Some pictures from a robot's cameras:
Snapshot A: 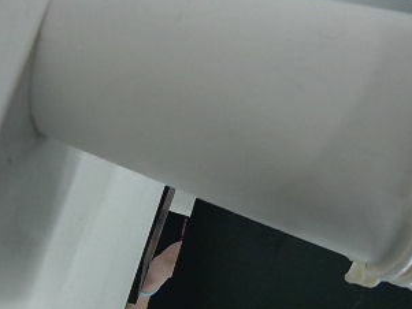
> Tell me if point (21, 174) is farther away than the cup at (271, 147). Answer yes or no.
yes
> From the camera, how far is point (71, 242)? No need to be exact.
0.26 metres
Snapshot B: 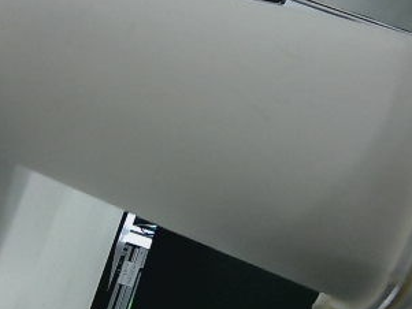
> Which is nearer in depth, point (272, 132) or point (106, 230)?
point (272, 132)
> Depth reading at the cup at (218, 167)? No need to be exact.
0.14 metres
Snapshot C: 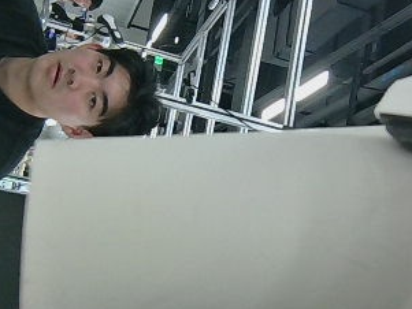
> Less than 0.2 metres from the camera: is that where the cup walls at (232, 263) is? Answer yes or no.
yes
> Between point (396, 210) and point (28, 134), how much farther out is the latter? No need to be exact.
1.21 metres
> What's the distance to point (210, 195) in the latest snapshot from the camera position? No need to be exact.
0.12 metres
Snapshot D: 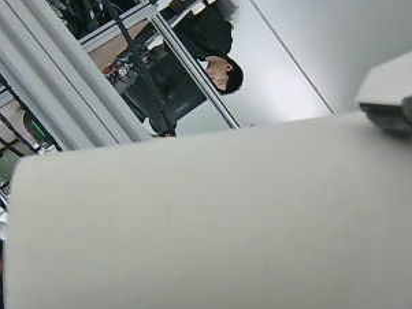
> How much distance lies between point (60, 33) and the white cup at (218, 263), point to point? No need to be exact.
0.45 metres
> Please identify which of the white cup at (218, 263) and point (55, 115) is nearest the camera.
the white cup at (218, 263)
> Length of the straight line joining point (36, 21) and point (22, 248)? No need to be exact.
0.44 metres
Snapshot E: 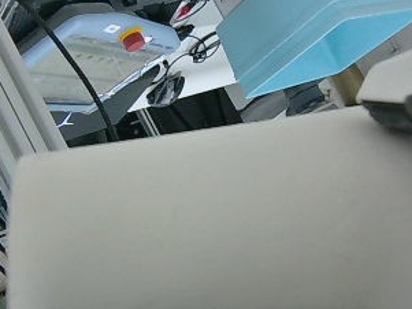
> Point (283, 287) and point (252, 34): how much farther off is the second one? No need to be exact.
0.89 metres
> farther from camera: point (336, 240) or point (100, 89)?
point (100, 89)
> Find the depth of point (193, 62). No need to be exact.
1.30 metres
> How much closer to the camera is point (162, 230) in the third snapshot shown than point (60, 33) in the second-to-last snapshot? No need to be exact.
0.42 metres
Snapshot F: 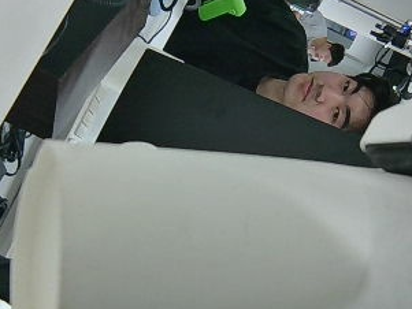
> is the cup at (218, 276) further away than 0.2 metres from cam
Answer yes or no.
no
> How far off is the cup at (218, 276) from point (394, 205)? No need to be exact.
0.04 metres
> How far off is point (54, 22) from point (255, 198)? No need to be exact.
0.39 metres
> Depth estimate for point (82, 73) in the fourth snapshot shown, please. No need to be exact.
0.54 metres
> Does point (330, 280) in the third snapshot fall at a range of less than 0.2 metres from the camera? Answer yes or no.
yes
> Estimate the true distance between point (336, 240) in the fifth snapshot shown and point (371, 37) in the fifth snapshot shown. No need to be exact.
1.04 metres
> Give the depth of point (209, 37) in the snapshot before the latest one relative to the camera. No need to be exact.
1.20 metres
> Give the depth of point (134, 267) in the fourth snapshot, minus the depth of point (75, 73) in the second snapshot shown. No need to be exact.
-0.03 metres
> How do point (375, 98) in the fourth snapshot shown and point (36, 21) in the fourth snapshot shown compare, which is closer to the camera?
point (375, 98) in the fourth snapshot shown
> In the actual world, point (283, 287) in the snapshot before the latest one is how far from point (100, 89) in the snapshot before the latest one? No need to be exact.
0.90 metres
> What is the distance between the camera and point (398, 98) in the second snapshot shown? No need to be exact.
0.13 metres
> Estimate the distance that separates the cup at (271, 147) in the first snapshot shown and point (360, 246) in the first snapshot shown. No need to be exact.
0.04 metres
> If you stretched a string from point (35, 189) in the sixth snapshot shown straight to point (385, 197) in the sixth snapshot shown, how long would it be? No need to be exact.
0.07 metres
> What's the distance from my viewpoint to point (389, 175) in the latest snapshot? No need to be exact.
0.13 metres
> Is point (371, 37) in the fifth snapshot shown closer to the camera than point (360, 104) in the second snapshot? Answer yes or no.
no
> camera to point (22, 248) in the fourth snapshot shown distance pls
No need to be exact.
0.12 metres
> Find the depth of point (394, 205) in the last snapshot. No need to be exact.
0.12 metres
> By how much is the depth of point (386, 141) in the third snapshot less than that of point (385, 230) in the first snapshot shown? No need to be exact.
0.03 metres
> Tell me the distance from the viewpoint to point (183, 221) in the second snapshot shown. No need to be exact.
0.15 metres
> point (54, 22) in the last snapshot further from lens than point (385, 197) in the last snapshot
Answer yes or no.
yes
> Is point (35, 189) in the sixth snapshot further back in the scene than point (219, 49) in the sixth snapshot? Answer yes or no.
no
